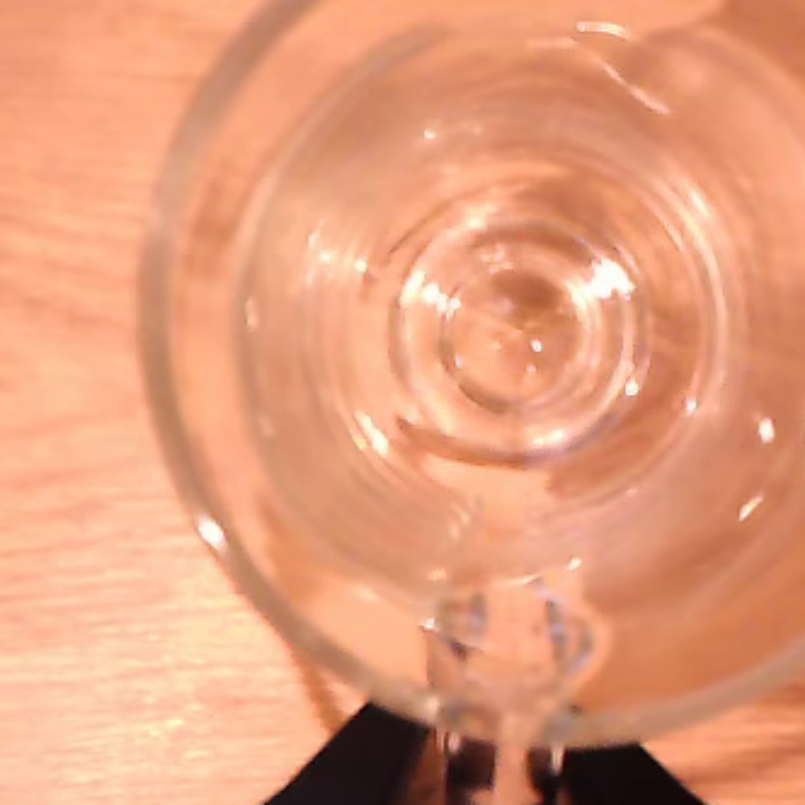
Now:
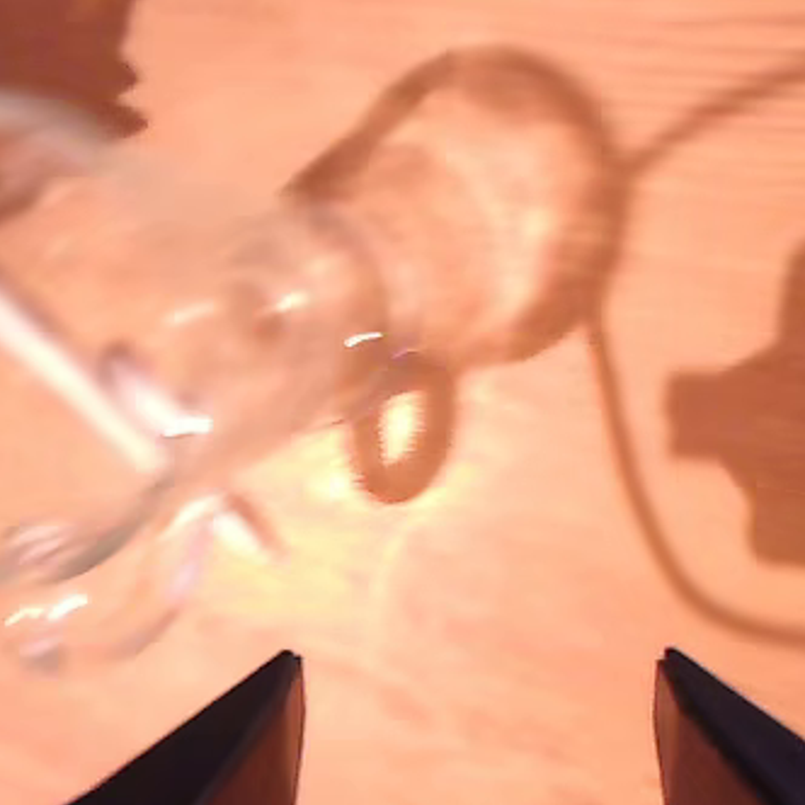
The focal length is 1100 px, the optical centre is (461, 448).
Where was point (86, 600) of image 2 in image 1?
out of view
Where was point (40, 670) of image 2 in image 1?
out of view
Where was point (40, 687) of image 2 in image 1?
out of view
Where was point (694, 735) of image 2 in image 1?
on the gripper
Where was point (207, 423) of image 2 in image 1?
out of view
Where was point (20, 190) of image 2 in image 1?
out of view
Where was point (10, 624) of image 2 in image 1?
out of view
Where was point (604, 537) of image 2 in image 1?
out of view
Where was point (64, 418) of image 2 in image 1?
out of view
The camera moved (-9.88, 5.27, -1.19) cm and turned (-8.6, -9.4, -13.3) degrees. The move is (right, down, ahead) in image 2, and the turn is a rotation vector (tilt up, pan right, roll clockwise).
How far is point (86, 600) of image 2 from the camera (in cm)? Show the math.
Same point in image 1: out of view, so can't triangulate
Estimated depth: about 27.9 cm
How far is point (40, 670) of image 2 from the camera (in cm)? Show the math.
Same point in image 1: out of view, so can't triangulate
Estimated depth: about 28.5 cm
